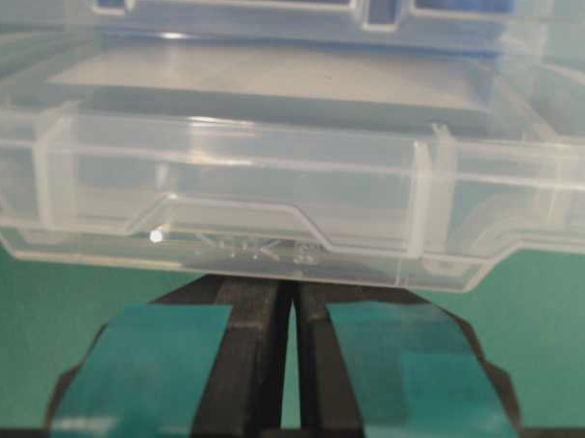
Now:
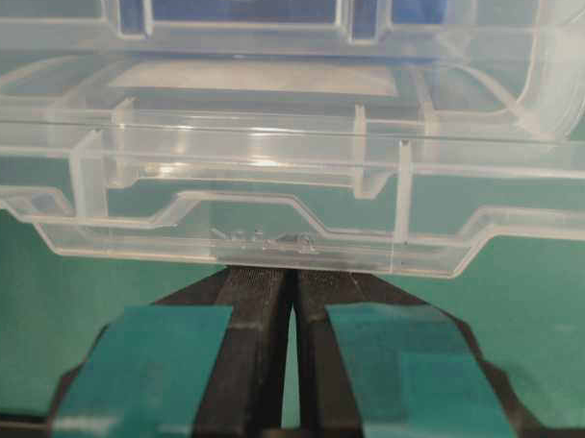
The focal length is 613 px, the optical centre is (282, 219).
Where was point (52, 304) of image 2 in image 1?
out of view
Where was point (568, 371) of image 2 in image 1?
out of view
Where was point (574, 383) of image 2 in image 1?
out of view
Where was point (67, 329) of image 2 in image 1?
[17, 373]
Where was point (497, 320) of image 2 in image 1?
[543, 387]
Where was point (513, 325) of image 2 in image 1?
[561, 393]
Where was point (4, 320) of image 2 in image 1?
out of view
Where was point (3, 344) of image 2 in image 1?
out of view
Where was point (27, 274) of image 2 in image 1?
out of view
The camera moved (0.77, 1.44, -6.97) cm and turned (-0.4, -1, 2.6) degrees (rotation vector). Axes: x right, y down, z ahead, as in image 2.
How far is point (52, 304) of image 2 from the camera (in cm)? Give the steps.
Match in image 1: out of view, so can't triangulate
Depth by eye ~ 39.1 cm
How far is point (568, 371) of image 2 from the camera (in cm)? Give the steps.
Match in image 1: out of view, so can't triangulate
Depth by eye ~ 38.2 cm
